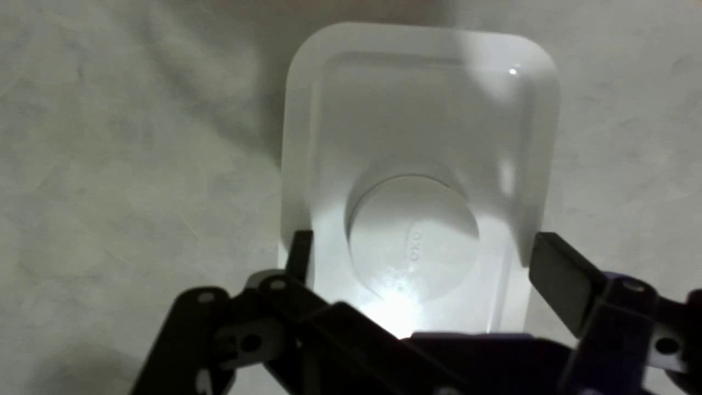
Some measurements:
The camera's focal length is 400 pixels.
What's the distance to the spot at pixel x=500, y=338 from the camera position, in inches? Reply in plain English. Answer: That's 3.8in.
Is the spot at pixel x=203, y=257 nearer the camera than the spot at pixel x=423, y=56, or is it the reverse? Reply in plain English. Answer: The spot at pixel x=423, y=56 sits closer.
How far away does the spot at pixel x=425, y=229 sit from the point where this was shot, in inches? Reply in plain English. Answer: It's 6.3in away.
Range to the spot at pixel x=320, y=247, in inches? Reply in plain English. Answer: 6.5in or so.
